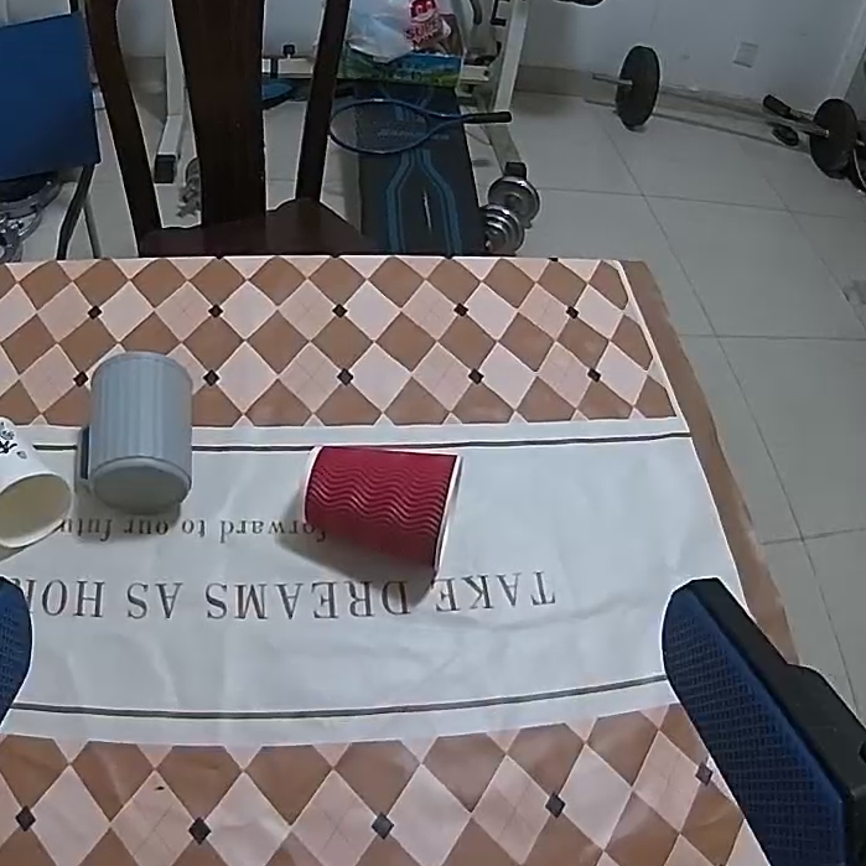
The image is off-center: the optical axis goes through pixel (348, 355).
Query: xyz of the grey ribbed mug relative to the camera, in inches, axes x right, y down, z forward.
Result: [-5.0, 1.6, 18.4]
